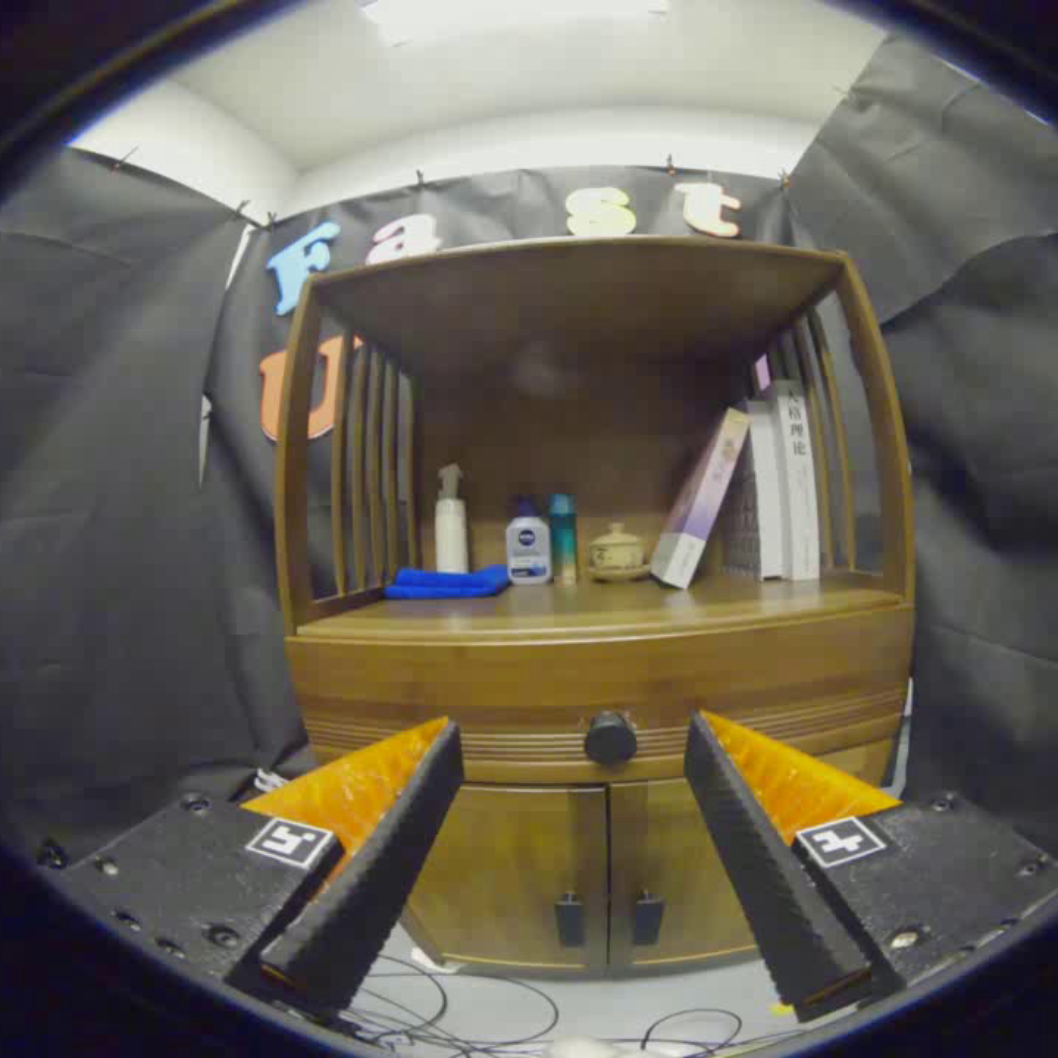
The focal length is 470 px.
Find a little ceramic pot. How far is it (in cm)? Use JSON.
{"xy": [614, 560], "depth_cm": 61.6}
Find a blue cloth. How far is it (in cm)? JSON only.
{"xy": [419, 582], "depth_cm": 54.7}
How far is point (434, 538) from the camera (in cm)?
69.1
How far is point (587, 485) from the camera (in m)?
0.696
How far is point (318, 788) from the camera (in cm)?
8.8
